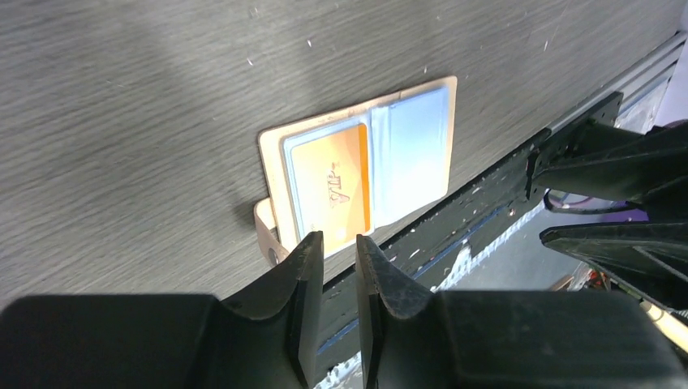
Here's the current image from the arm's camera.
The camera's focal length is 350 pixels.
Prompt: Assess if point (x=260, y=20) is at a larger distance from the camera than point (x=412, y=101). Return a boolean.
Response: False

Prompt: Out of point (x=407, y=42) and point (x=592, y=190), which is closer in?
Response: Point (x=592, y=190)

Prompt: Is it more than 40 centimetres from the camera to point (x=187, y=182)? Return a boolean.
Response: False

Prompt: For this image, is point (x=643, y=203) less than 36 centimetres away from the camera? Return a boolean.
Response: True

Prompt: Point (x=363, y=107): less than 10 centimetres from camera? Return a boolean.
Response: False

